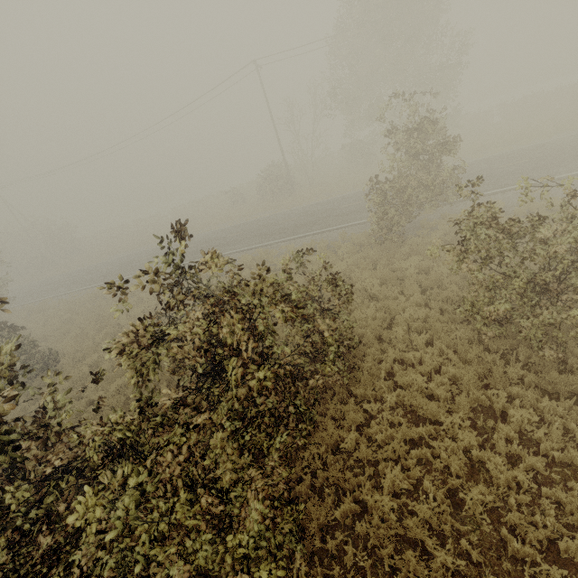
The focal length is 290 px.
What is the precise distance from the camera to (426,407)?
671cm

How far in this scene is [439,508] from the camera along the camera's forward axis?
16.6ft

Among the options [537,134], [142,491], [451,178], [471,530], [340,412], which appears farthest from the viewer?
[537,134]

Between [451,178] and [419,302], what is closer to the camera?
[419,302]

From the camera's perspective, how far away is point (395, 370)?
817 centimetres

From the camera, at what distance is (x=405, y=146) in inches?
506

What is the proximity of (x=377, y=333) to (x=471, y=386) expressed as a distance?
320cm

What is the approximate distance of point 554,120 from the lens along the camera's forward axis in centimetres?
2273

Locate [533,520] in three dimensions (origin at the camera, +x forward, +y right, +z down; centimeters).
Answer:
(488, 413, 391)

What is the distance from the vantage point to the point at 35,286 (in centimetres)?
3356

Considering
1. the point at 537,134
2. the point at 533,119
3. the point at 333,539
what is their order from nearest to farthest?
the point at 333,539, the point at 537,134, the point at 533,119

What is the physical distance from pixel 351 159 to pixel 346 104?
8248 millimetres

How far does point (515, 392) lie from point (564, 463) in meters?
1.49

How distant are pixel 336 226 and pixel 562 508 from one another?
15972 mm

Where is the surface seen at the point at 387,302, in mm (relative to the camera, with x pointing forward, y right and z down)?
(10242, 3505, 464)

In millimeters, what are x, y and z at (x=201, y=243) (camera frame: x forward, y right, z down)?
(25672, -7742, -4051)

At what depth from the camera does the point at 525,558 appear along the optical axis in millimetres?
4594

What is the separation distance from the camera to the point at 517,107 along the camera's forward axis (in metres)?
28.7

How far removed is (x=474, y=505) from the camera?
516 cm

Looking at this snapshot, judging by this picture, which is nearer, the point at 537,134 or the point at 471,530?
the point at 471,530

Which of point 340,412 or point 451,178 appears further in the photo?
point 451,178
